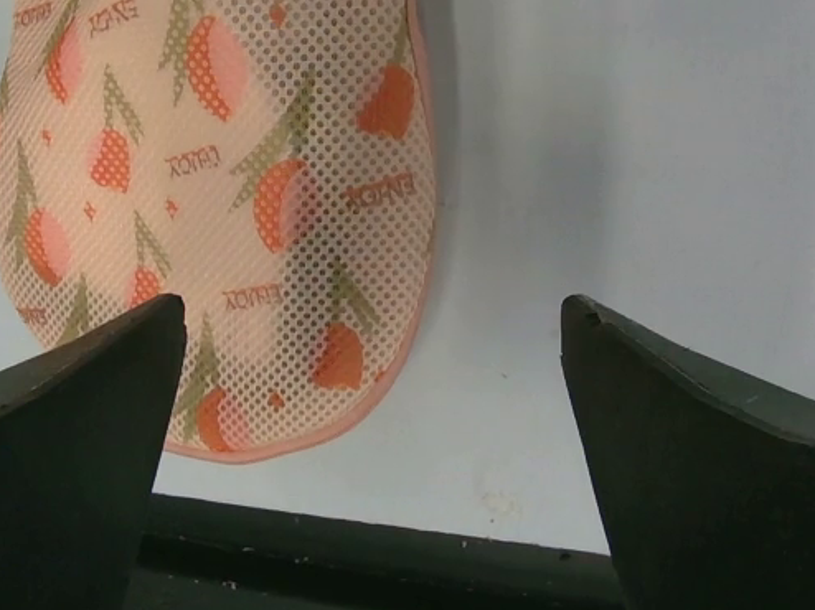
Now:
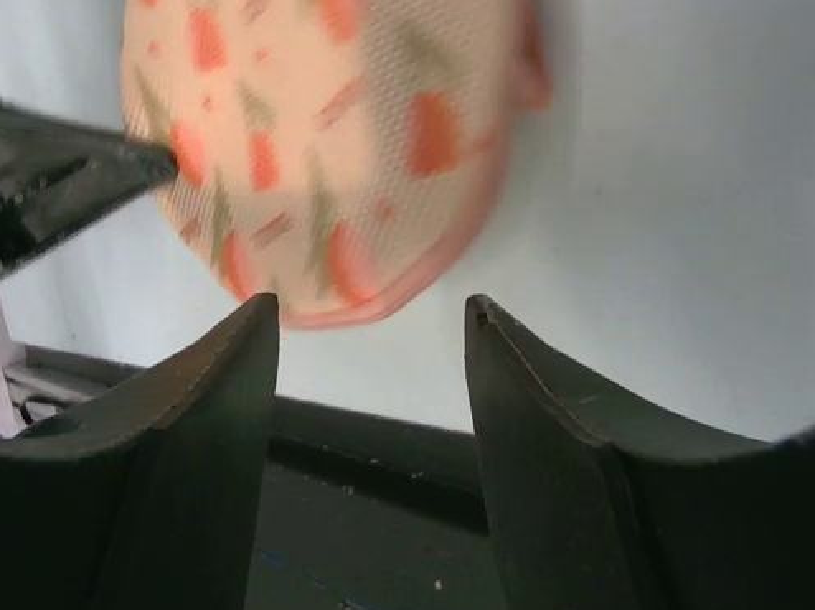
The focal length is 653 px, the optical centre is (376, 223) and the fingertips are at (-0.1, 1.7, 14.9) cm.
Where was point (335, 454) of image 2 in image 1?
[195, 544]
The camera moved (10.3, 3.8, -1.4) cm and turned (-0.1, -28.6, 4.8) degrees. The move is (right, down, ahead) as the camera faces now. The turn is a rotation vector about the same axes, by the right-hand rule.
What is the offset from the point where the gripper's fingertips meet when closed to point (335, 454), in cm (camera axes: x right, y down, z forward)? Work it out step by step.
In image 1: (195, 544)
Lens distortion: small
Corrected for the turn = (195, 544) rotated by (0.1, 28.6, -4.8) degrees = (556, 542)
Disparity in x = 556 - 335 = 221 px
Pixels from centre = 556 - 376 = 180 px
Depth = (focal length * move right - pixels from centre * move ahead) / disparity = (653 * 10.3 - 180 * (-1.4)) / 221 = (6725.9 - (-252)) / 221 = 6977.9 / 221 = 31.6 cm
Right of the camera = (x - centre x) * depth / focal length = (335 - 376) * 31.6 / 653 = -2.0 cm
Down from the camera = (y - centre y) * depth / focal length = (454 - 223) * 31.6 / 653 = 11.2 cm
Offset = (right, down, depth) - fingertips = (-2.0, 11.2, 31.6) - (-0.1, 1.7, 14.9) = (-1.9, 9.5, 16.7) cm
Between the fingers? no
